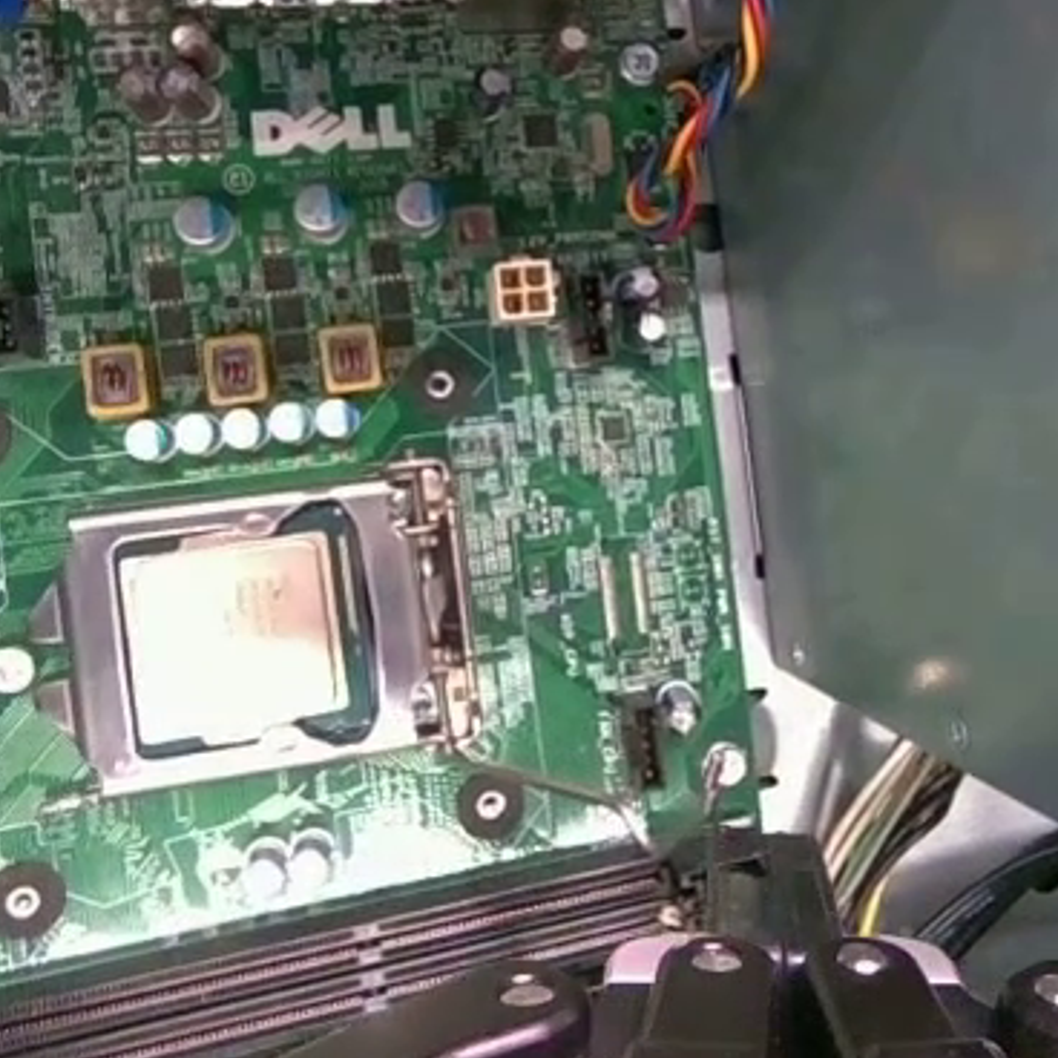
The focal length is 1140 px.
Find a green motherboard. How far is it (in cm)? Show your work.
Pixel: (251, 556)
Edges: (264, 12), (264, 915)
Size in pixels = 915 - 12 = 903 px
Real size ~ 15.5 cm
Depth = focal length * real size / size in pixels = 1140 * 15.5 / 903 = 19.6 cm
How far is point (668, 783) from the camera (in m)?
0.212
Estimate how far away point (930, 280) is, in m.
0.148
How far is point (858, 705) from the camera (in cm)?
18.8
